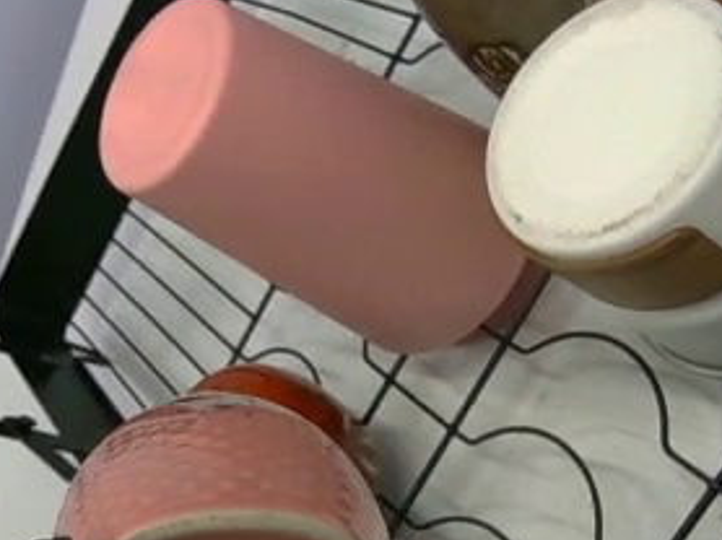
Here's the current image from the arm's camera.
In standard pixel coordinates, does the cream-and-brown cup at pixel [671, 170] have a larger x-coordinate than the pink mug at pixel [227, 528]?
yes

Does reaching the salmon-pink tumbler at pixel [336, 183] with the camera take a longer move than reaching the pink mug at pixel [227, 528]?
yes

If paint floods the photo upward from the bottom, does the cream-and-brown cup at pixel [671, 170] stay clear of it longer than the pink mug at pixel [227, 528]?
yes

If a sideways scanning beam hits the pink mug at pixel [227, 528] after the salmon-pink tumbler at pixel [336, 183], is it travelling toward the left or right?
left

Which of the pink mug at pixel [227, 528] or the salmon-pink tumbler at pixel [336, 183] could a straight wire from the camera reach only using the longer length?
the salmon-pink tumbler

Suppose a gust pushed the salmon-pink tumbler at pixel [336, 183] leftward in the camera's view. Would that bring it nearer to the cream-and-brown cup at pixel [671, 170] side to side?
no

